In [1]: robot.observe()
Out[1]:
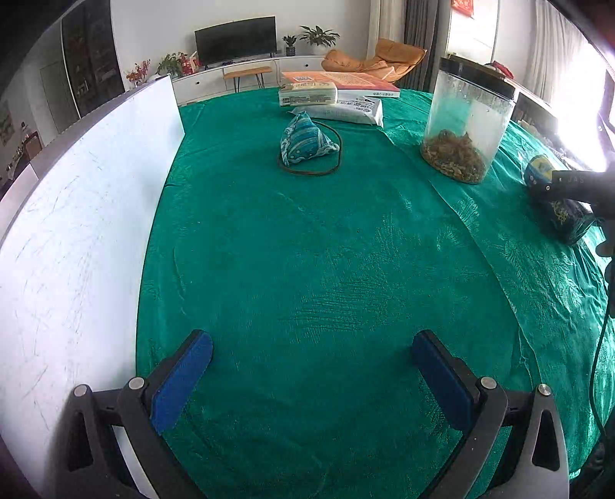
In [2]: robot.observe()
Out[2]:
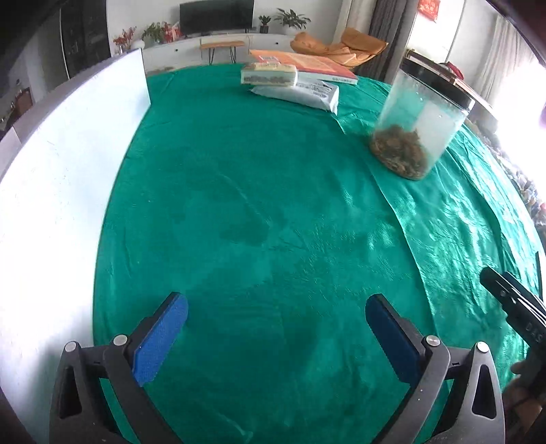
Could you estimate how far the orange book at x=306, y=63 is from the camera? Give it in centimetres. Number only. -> 31.7
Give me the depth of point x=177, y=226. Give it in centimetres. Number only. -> 13.8
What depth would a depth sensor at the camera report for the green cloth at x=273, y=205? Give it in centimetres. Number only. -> 15.5
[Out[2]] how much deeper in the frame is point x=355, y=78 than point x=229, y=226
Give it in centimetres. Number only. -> 18.4
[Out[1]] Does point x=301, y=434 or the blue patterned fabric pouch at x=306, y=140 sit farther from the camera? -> blue patterned fabric pouch at x=306, y=140
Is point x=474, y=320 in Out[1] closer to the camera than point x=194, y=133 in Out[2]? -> yes
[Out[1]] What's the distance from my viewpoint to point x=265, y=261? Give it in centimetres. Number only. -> 14.4
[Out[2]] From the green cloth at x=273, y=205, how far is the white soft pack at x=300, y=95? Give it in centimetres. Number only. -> 18.8
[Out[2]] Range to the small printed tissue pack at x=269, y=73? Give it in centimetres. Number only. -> 22.1
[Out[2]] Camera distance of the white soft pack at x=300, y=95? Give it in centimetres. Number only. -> 23.6
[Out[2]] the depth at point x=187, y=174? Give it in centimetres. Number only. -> 16.4
